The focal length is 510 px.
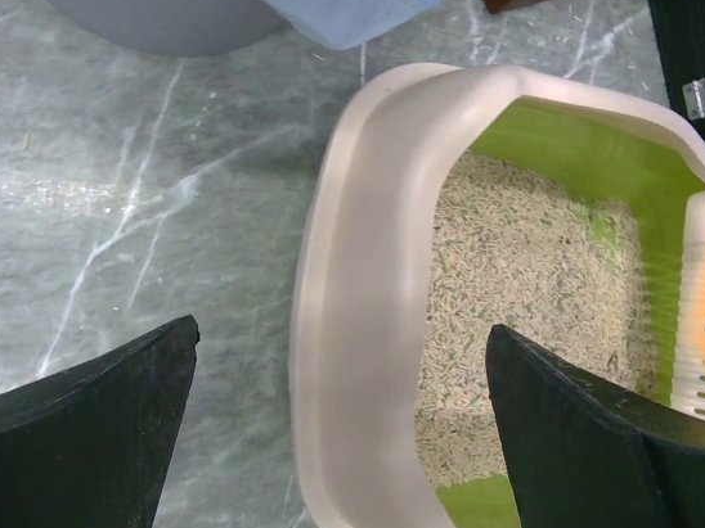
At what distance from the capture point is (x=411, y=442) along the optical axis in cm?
20.8

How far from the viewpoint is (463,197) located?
365 mm

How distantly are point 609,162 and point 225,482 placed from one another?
35.6cm

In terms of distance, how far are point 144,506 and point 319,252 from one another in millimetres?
157

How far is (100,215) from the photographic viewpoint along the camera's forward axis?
29.4 centimetres

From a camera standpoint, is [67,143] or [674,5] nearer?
[67,143]

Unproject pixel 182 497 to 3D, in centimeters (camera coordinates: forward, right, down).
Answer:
(30.9, -10.6, 14.5)

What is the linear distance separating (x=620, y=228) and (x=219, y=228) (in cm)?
34.0

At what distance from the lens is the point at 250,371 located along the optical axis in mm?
325

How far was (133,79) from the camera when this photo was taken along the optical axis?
0.989 feet

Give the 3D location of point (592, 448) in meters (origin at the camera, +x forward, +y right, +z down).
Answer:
(0.080, 0.039, 0.030)

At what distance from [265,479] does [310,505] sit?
85 millimetres

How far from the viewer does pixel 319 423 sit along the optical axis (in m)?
0.252

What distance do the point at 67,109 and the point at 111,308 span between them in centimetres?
11.7

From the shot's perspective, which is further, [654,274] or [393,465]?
[654,274]

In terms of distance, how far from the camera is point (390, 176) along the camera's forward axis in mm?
224

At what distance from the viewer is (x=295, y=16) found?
6.49 inches

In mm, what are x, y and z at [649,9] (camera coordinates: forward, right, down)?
(459, 274, -235)

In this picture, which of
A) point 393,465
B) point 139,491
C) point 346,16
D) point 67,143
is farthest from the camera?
point 67,143

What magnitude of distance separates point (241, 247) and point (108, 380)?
0.749ft

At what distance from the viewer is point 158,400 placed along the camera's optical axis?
12.2cm

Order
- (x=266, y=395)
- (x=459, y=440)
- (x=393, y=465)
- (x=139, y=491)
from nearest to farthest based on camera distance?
(x=139, y=491)
(x=393, y=465)
(x=266, y=395)
(x=459, y=440)

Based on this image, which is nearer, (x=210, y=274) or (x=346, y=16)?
(x=346, y=16)
